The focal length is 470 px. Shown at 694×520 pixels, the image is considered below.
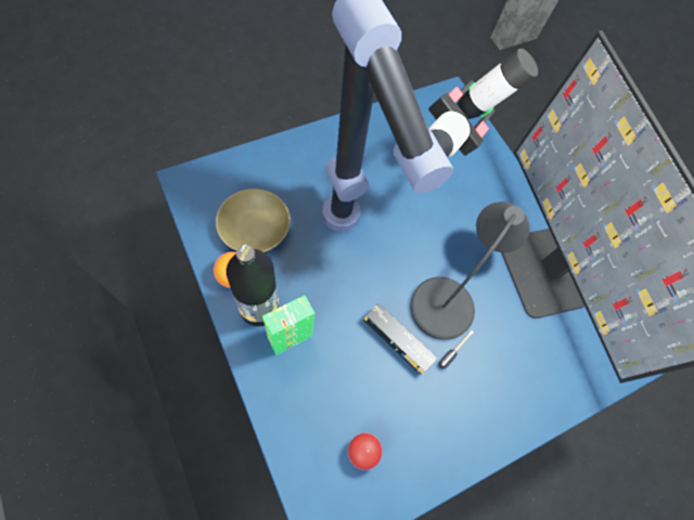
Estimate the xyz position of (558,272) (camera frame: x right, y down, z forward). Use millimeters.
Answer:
(507, 30, 1113)

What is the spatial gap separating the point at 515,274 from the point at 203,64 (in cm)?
200.2

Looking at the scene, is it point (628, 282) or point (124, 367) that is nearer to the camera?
point (628, 282)

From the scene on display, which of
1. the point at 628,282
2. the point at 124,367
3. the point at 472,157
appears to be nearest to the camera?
the point at 628,282

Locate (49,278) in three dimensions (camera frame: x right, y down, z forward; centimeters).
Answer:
(-72.1, 4.6, 112.7)

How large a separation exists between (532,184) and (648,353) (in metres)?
0.46

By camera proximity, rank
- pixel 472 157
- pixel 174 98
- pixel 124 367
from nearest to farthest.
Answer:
pixel 472 157 < pixel 124 367 < pixel 174 98

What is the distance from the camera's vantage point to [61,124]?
2.18 metres

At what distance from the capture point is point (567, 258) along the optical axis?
1.06m

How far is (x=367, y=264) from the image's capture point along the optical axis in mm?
1136

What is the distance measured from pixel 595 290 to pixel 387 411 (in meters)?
0.51

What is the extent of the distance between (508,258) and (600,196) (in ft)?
0.95

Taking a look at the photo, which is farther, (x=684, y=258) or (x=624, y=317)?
(x=624, y=317)

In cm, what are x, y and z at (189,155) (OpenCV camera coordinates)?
(-73.9, -49.0, 217.9)

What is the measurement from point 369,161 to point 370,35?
0.63 m

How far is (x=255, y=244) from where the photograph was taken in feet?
3.69

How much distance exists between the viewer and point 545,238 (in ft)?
3.94

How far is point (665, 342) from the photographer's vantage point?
0.84m

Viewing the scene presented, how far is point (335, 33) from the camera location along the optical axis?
258.2cm

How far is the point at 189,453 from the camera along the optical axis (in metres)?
1.68

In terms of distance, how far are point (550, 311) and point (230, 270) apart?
30.10 inches

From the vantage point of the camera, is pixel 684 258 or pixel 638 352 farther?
pixel 638 352

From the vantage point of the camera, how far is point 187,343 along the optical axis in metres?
1.84
